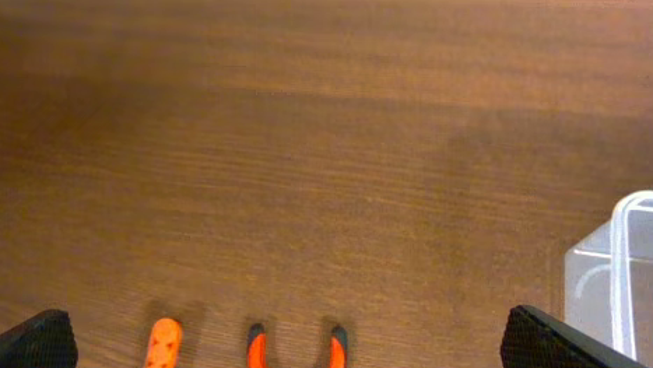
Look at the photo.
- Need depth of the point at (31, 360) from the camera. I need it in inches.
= 3.0
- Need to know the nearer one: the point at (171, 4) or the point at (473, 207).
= point at (473, 207)
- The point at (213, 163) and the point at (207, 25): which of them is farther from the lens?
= point at (207, 25)
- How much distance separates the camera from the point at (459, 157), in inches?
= 15.6
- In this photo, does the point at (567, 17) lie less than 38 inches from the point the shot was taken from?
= Yes.
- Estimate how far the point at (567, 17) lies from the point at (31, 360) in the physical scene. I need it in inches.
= 19.7
